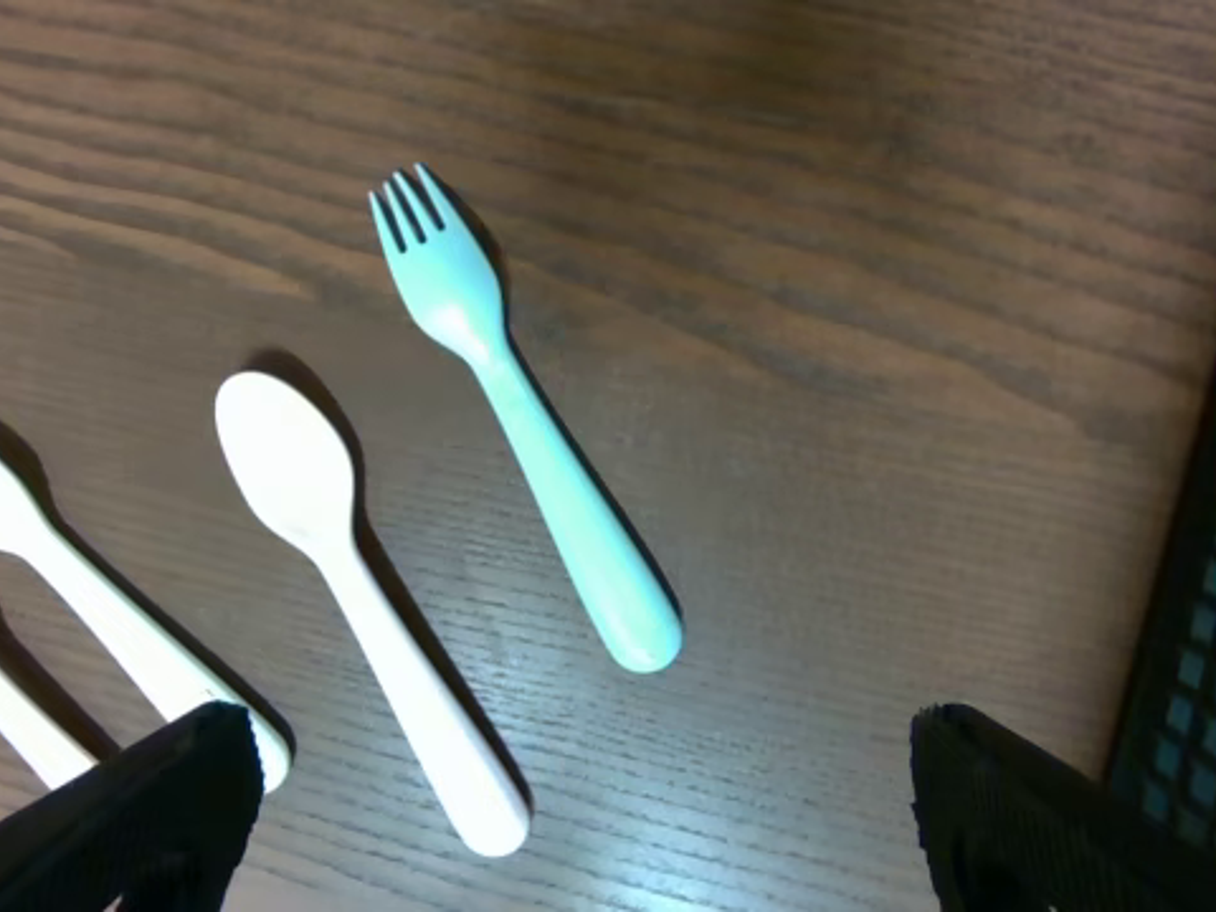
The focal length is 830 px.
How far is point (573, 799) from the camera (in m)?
0.248
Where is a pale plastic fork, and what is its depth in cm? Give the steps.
Location: (444, 274)
Opposite edges: (392, 178), (654, 670)
Size in the image = sqrt((654 - 392)**2 + (670 - 178)**2) = 557 px
Actual size ~ 15.9 cm
Depth = focal length * actual size / size in the image = 830 * 15.9 / 557 = 23.7 cm
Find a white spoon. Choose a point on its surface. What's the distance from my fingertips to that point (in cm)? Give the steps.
Where the fingertips would meet: at (564, 749), depth ~ 9.5 cm
White spoon: at (279, 439), depth ~ 23.5 cm
Forward = object depth - fingertip depth = 23.5 - 9.5 = 14.0 cm
Right of the fingertips ~ -8.3 cm
Down from the fingertips ~ -3.9 cm
Total distance = sqrt(forward**2 + right**2 + down**2) = sqrt(14.0**2 + (-8.3)**2 + (-3.9)**2) = 16.7 cm
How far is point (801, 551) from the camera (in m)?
0.239
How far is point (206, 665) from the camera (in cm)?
25.0
